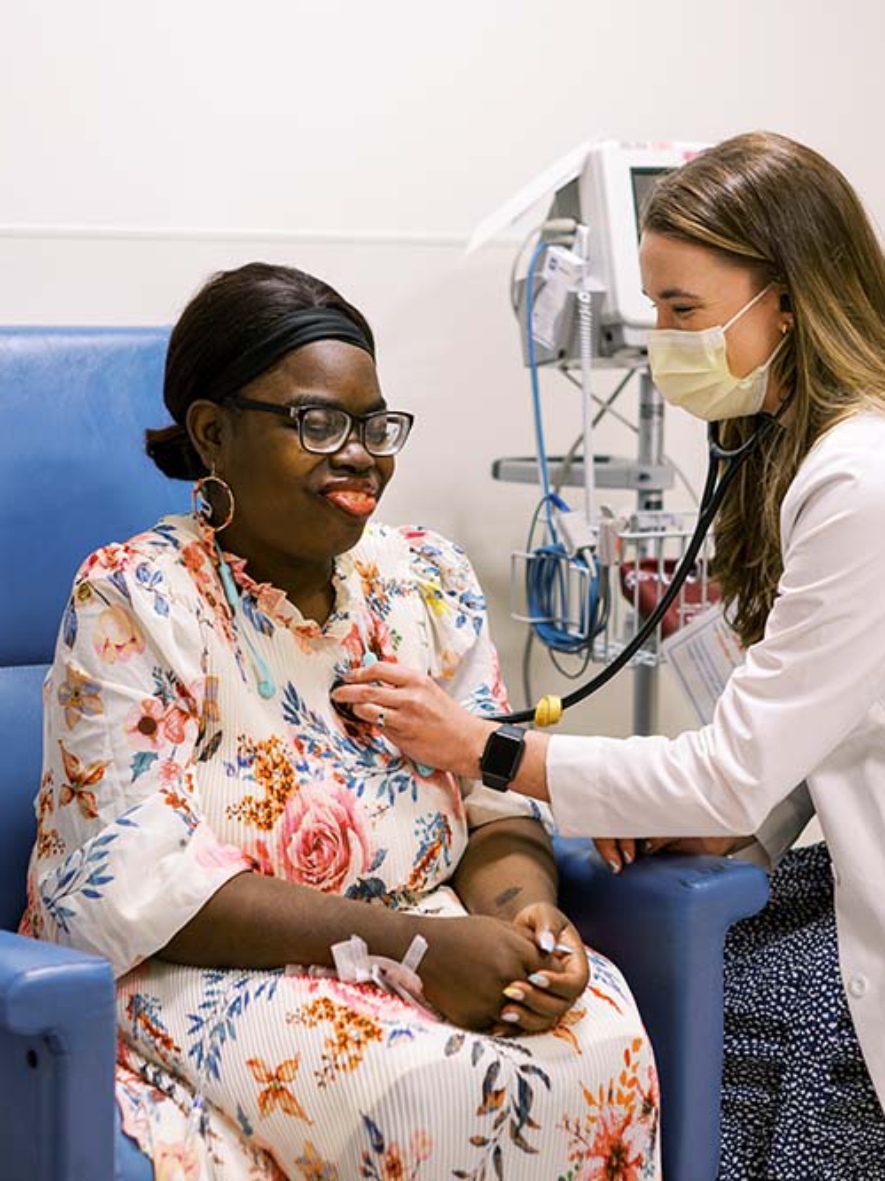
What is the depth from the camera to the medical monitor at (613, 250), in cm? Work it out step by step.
Edges: (654, 145), (595, 356)
Actual size parallel to the image plane ~ 27.4 cm
Apparent size = sqrt((654 - 595)**2 + (356 - 145)**2) = 219 px
Focal length ~ 1890 px
Depth = focal length * actual size / apparent size = 1890 * 27.4 / 219 = 236.5 cm
